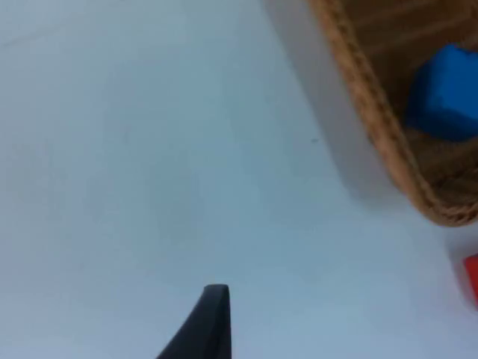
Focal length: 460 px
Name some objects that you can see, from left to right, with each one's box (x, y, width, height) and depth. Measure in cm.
1. brown wicker basket: [309, 0, 169, 226], 38.9 cm
2. blue cube: [406, 45, 72, 96], 32.9 cm

